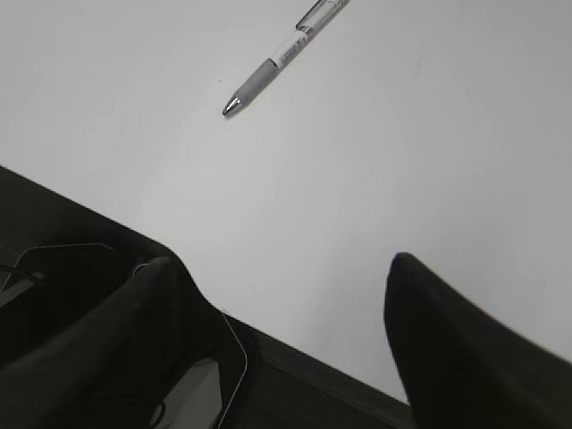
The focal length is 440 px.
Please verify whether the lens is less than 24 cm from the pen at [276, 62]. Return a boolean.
false
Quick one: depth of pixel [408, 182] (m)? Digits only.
0.326
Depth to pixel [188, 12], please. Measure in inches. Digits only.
13.4
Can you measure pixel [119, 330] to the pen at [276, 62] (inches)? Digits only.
10.9
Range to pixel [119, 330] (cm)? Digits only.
8.3
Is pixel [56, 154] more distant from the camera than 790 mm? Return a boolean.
false
